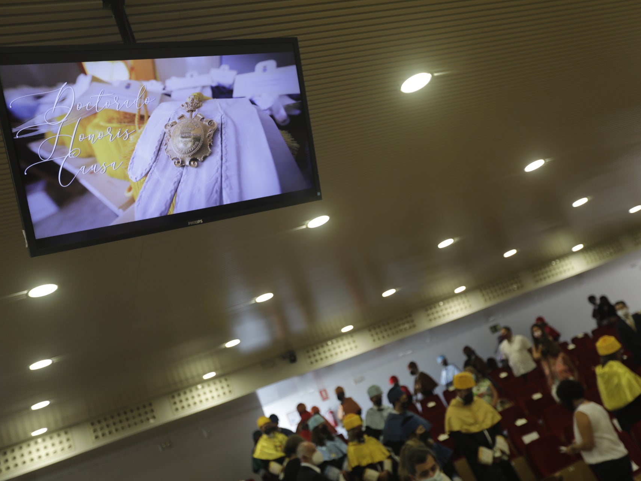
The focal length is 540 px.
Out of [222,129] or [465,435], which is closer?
[222,129]

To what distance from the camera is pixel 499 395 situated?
9.17 meters

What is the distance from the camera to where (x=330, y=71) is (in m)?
3.01

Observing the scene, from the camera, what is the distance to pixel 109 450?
1175 cm

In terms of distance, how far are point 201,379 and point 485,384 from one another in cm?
576

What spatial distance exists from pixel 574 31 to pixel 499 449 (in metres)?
3.56

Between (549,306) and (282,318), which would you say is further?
(549,306)

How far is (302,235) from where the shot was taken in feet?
17.7

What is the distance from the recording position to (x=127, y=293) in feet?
16.6

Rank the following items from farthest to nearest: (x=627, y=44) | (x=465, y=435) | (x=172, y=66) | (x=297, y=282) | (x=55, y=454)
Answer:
(x=55, y=454), (x=297, y=282), (x=465, y=435), (x=627, y=44), (x=172, y=66)

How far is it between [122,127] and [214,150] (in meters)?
0.33

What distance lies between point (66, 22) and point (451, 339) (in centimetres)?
1653

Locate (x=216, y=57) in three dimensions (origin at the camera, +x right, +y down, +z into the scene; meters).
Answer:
(-0.38, -0.67, 1.99)

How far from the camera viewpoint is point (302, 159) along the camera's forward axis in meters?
2.21

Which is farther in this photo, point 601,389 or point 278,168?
point 601,389

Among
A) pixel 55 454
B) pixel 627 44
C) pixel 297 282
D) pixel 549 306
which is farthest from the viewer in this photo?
pixel 549 306

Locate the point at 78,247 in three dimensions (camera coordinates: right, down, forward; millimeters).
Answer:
(-830, 24, 1870)

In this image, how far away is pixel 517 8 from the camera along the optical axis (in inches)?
118

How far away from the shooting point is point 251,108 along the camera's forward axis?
2.08m

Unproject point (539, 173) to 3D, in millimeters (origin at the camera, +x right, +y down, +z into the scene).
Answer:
(2485, -757, 6063)

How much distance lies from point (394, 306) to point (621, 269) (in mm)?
11502

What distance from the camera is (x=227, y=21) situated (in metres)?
2.45

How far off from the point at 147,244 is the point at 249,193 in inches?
95.8
